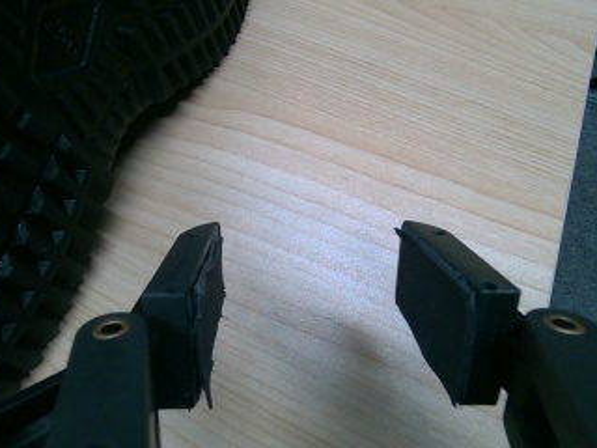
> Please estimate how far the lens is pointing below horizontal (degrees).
61
